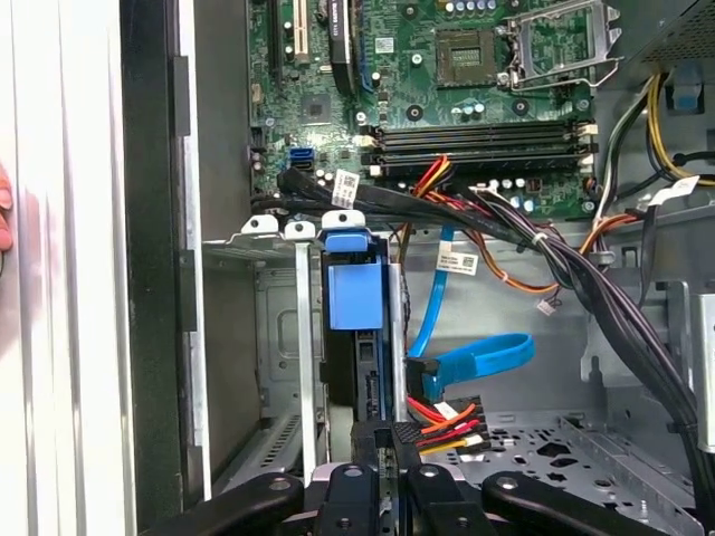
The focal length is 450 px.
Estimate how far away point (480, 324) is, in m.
0.33
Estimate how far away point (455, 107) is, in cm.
31.5
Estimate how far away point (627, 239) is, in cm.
26.9
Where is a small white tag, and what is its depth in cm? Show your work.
Pixel: (460, 262)
Opposite edges: (438, 259), (476, 265)
Size in the image = sqrt((476 - 438)**2 + (265 - 259)**2) = 38 px
Physical size ~ 2.3 cm
Depth = focal length * physical size / size in the image = 450 * 2.3 / 38 = 27.2 cm
